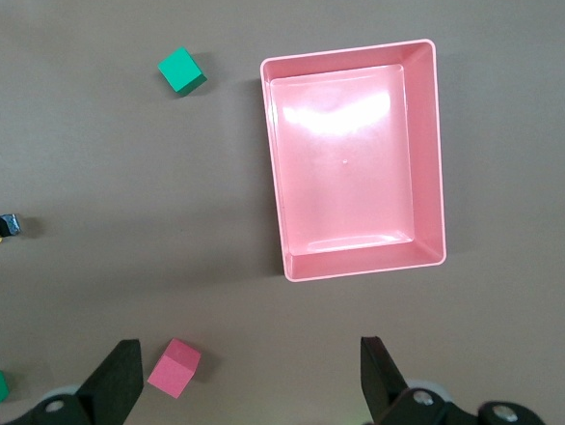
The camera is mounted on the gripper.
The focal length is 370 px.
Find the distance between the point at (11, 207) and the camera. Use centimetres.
63.6 centimetres
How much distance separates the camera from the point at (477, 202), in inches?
25.3 inches
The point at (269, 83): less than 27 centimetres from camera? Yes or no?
no
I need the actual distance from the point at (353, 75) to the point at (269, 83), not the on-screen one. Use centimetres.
13.7 centimetres
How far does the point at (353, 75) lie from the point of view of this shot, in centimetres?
60.3 centimetres
